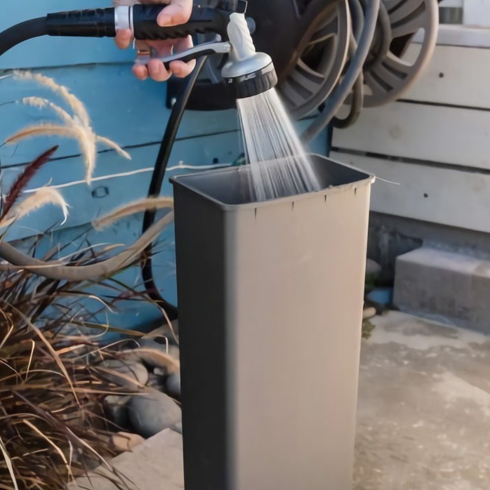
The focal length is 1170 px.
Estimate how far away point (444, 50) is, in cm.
207.5
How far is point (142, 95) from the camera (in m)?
1.81
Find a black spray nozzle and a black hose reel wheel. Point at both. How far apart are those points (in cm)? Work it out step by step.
Black spray nozzle: pixel (144, 21), depth ≈ 122.4 cm
Black hose reel wheel: pixel (401, 36), depth ≈ 202.2 cm
Difference across the image ≈ 37.0 cm
Depth difference = 202.2 - 122.4 = 79.8 cm
Straight-line distance = √(difference across the image² + depth difference²) = √(37.0² + 79.8²) = 88.0 cm
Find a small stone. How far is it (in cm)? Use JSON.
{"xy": [151, 413], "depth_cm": 161.5}
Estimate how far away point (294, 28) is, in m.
1.69
